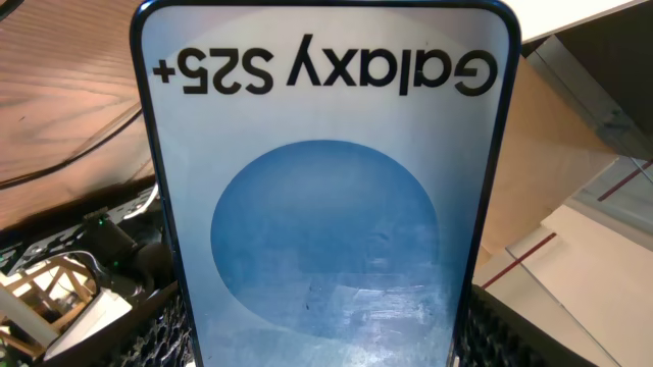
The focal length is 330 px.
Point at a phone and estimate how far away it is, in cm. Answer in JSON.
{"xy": [324, 103], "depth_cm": 6.7}
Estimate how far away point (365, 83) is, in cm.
6.5
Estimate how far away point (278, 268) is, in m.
0.08
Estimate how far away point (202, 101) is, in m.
0.07
